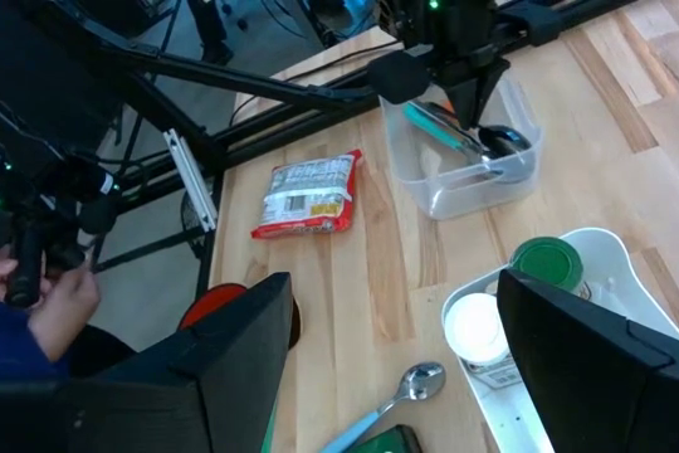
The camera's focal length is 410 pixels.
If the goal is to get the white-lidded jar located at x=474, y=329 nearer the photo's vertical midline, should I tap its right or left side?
Right.
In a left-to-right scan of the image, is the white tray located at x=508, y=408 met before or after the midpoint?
After.
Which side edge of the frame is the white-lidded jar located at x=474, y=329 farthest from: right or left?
Left.
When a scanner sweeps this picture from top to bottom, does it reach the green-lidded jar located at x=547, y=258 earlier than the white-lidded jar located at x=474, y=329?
Yes.
